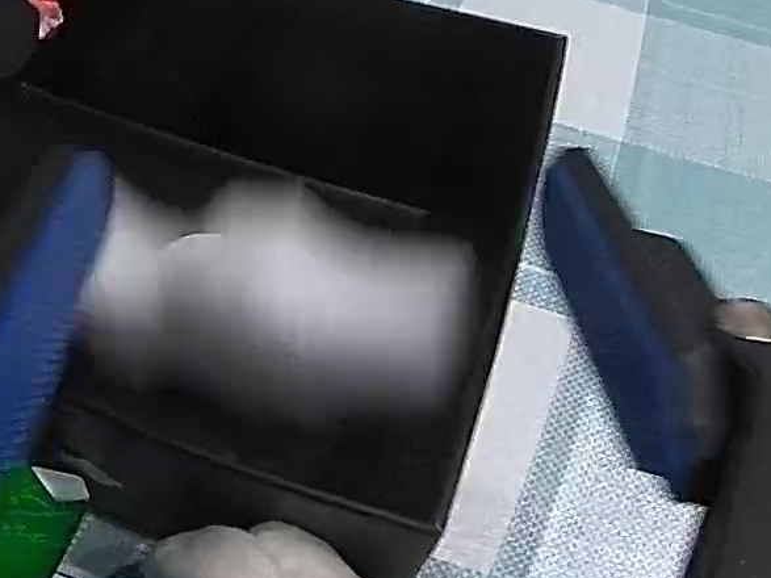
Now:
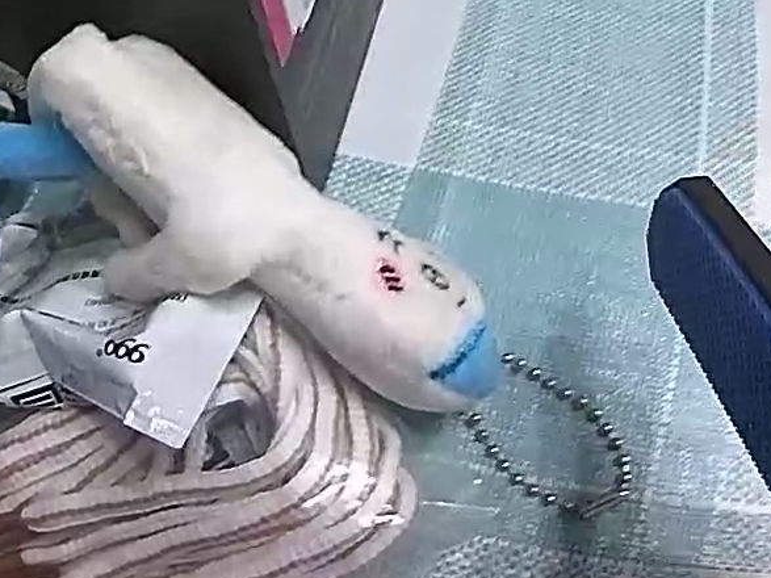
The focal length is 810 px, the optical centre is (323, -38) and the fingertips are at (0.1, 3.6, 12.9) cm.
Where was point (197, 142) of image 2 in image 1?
out of view
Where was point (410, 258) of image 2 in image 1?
out of view
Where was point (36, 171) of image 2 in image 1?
out of view
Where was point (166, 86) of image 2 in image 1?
out of view
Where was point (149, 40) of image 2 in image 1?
[296, 535]
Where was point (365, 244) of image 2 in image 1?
out of view
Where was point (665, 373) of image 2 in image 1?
out of view
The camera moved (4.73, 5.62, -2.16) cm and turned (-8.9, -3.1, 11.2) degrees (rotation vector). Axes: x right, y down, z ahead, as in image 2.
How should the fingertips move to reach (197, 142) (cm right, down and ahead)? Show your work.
In image 1: out of view, so can't triangulate
Depth by eye ≈ 11.4 cm
Right of the camera = (x - centre x) · depth / focal length = (197 - 323) · 11.4 / 810 = -1.8 cm
Down from the camera = (y - centre y) · depth / focal length = (142 - (-38)) · 11.4 / 810 = 2.5 cm
Offset = (right, down, depth) - fingertips = (-1.8, 2.5, 11.4) - (0.1, 3.6, 12.9) = (-1.9, -1.1, -1.5) cm
Would closing now pinch that exact spot? maybe
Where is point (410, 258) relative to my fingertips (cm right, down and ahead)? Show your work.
In image 1: out of view, so can't triangulate
Depth by eye ≈ 12.4 cm
Right of the camera ≈ 1.4 cm
Down from the camera ≈ 4.8 cm
Offset = (right, down, depth) - fingertips = (1.4, 4.8, 12.4) - (0.1, 3.6, 12.9) = (1.3, 1.2, -0.5) cm
Would closing now pinch that exact spot? yes
